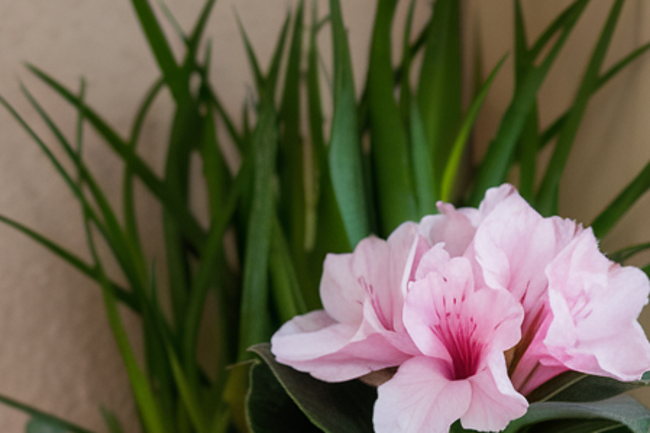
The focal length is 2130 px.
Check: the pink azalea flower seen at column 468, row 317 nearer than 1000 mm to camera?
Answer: Yep.
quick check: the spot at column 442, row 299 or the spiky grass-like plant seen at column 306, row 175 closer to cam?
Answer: The spot at column 442, row 299.
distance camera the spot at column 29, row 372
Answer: 90.3 cm.
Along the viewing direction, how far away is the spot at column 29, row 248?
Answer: 89.7 cm.
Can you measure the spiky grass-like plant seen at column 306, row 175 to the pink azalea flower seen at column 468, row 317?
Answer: 18.9 cm.
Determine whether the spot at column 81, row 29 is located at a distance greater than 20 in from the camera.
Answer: Yep.
